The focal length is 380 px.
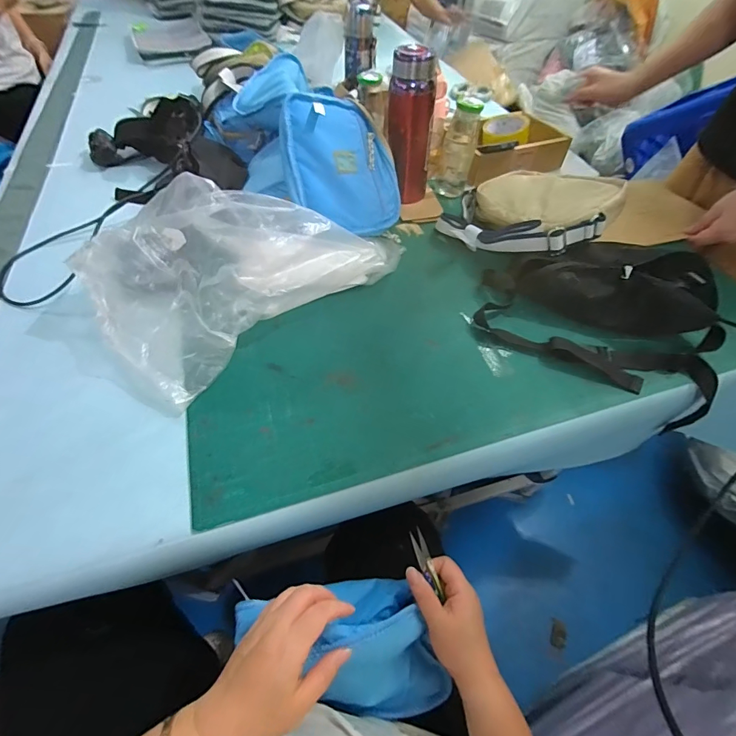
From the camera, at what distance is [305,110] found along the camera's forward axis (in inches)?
23.10

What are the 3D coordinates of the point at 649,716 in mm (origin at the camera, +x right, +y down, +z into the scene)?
(481, 598, 655)

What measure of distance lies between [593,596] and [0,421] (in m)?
1.31

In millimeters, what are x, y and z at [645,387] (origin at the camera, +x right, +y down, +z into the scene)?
(372, 26, 511)

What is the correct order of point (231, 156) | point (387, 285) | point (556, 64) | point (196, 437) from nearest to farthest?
point (196, 437) < point (387, 285) < point (231, 156) < point (556, 64)

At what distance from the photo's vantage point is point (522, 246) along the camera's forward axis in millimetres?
607

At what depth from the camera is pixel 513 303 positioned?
0.60 meters

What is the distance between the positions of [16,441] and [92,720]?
0.44 metres

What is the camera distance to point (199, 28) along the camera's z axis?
4.234 ft

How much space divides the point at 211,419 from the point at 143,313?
0.21m

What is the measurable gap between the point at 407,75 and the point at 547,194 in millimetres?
304

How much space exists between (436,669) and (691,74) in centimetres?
230.4

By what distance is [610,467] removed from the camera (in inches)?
45.82

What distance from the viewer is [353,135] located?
0.61 m

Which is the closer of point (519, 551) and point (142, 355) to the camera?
point (142, 355)

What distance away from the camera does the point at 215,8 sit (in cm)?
124.5

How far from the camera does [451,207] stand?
75.7 cm

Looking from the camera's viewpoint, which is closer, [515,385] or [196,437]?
[196,437]

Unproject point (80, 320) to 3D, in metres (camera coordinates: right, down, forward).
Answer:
(-0.426, -0.071, 0.568)

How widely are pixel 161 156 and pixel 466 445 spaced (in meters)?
0.87

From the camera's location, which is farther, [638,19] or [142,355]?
[638,19]

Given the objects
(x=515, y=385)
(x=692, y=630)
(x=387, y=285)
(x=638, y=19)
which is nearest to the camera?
(x=515, y=385)

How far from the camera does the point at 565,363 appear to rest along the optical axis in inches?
20.91
